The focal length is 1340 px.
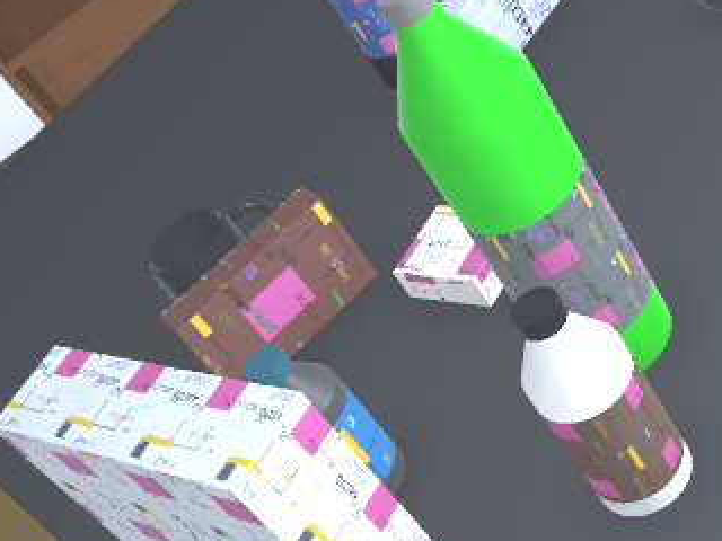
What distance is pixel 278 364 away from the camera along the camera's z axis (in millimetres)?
881

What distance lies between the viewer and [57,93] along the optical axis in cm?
256.2

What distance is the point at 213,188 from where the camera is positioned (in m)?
1.383

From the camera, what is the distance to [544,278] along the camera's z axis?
0.840 meters

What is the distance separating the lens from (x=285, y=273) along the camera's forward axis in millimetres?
1087

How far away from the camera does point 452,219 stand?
42.37 inches
